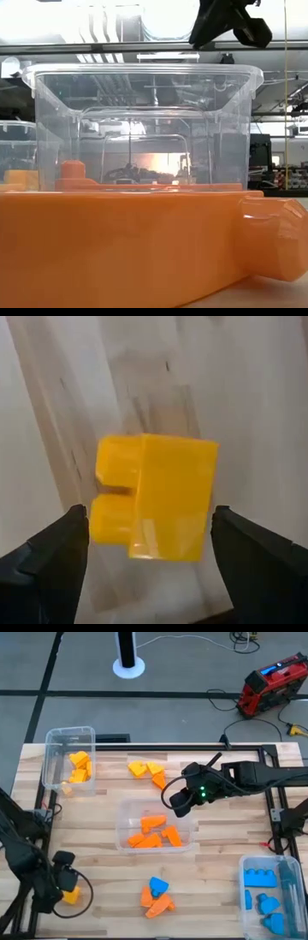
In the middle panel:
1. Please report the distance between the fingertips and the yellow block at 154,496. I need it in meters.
0.029
